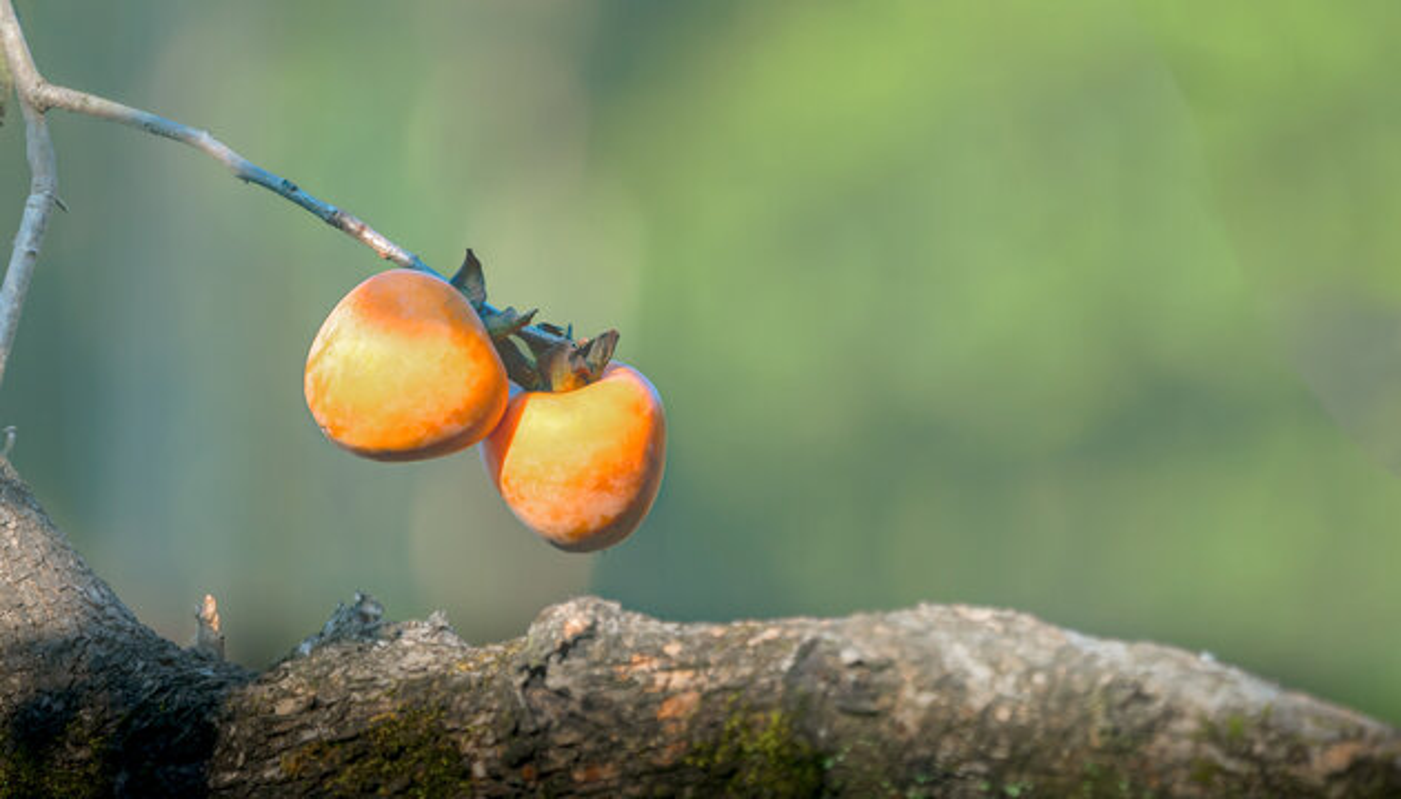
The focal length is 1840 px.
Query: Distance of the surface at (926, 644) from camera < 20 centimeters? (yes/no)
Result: no
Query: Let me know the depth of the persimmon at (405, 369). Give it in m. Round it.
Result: Maybe 0.53 meters.
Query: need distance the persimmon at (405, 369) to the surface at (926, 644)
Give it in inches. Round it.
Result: I'd say 7 inches.
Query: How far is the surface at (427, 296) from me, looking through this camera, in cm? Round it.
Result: The depth is 54 centimeters.
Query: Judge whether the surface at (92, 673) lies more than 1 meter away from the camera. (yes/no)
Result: no
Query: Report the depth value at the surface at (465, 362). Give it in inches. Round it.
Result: Maybe 21 inches.
